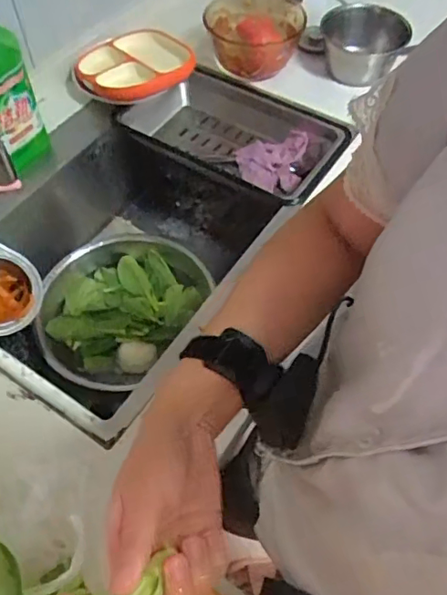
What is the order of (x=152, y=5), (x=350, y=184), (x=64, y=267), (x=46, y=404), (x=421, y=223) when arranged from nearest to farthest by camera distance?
(x=421, y=223) < (x=350, y=184) < (x=46, y=404) < (x=64, y=267) < (x=152, y=5)

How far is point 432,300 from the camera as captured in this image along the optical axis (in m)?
0.256

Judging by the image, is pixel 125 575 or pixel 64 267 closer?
pixel 125 575

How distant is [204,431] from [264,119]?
713 millimetres

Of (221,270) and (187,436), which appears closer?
(187,436)

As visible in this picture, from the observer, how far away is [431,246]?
0.252 meters

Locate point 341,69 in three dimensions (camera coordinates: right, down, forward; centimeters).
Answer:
(20.7, -40.2, 92.8)

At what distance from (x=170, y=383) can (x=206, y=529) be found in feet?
0.323

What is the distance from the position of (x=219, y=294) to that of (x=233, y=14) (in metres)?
0.534

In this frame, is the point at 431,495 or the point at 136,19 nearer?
the point at 431,495

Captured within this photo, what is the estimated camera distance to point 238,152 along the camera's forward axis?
0.926 meters

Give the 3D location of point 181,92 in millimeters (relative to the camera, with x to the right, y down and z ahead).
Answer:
(-78, -382, 975)

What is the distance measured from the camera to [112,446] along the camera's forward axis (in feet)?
2.016

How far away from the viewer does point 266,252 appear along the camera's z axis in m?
0.421

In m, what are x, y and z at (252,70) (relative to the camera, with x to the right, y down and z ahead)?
(0.050, -0.398, 0.919)

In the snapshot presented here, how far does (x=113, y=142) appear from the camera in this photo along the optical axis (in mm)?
905

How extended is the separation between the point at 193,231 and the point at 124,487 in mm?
747

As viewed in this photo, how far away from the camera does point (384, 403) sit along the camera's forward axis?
30.3cm

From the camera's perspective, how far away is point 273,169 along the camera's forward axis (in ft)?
2.932

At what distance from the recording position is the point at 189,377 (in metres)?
0.376

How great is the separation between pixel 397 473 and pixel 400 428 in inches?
1.01

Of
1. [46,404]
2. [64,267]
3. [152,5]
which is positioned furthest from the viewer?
[152,5]

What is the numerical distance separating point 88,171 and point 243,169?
0.897 feet
